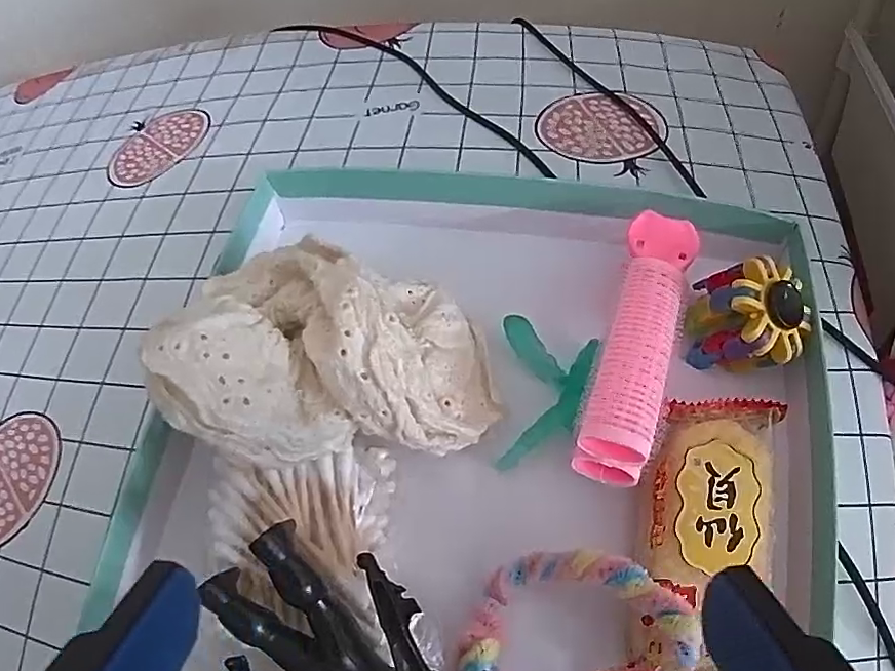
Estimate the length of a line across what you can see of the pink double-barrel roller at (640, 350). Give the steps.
Physical span ≈ 2.2 cm
Edges: (605, 341), (671, 358)
Span in pixels = sqrt((671 - 605)^2 + (358 - 341)^2) = 68 px
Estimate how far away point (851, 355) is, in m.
0.228
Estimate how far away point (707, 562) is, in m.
0.169
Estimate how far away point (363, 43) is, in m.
0.364
